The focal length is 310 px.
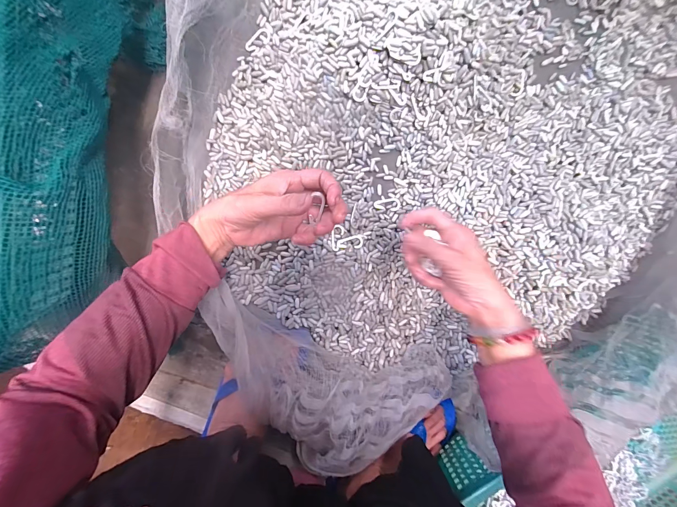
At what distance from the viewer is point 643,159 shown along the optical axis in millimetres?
437

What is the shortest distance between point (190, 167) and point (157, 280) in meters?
0.200

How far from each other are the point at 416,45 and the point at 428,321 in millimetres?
365

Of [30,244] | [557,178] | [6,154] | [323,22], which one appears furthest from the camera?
[557,178]

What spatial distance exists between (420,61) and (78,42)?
360mm

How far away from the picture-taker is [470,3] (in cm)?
37.1

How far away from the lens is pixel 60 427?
8.29 inches

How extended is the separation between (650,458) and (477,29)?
0.743 m

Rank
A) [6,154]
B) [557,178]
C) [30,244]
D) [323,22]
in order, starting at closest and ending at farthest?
1. [6,154]
2. [30,244]
3. [323,22]
4. [557,178]

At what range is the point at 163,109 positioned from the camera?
0.346 m

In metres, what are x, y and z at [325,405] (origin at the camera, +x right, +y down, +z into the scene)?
(-0.016, 0.188, 0.377)

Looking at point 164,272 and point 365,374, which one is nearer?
point 164,272

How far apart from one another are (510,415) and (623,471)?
17.64 inches

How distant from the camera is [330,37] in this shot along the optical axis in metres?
0.375

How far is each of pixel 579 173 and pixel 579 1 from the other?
0.244 metres

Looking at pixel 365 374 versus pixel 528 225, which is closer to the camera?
pixel 528 225

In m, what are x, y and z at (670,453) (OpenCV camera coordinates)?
(0.574, 0.346, 0.529)

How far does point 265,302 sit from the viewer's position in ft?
1.453

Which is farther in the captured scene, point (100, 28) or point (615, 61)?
point (615, 61)

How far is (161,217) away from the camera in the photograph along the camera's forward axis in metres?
0.362

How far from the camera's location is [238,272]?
0.436 metres

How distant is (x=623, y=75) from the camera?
1.422 feet

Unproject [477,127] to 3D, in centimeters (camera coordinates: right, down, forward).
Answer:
(19.2, -17.4, 42.1)
